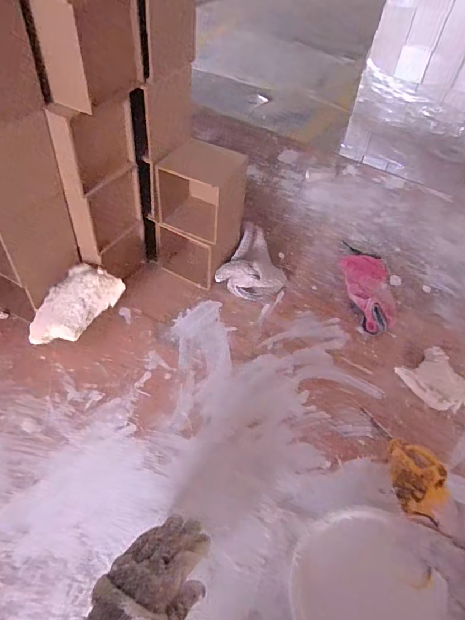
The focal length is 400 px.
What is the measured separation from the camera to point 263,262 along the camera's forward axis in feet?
2.57

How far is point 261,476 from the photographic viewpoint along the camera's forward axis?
1.791ft

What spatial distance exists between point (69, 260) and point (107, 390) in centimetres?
21.7

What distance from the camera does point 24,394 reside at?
59.1cm

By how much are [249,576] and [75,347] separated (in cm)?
41.5

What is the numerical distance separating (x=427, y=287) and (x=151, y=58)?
2.089 ft

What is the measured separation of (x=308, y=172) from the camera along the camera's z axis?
3.298 ft

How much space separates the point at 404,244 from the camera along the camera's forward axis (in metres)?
0.88

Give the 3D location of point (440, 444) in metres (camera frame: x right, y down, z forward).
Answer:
(0.307, 0.200, 0.596)

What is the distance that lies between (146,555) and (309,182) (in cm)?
85.4

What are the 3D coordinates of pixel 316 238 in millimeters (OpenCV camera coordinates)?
(184, -157, 880)

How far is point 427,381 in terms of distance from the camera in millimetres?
637

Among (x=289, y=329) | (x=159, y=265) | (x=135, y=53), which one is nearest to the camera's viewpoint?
(x=135, y=53)

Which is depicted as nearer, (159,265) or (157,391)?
(157,391)

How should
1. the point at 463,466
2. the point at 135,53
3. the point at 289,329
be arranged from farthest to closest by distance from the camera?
the point at 289,329
the point at 463,466
the point at 135,53

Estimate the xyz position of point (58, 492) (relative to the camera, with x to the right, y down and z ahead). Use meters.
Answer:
(-0.219, 0.231, 0.509)

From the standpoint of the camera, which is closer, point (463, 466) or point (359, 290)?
point (463, 466)

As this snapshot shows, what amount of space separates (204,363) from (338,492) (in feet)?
0.89

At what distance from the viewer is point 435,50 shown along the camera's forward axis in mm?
1526

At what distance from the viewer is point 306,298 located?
2.489 ft

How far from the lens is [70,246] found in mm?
633

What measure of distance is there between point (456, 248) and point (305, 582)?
74.8 cm

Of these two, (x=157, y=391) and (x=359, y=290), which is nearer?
(x=157, y=391)
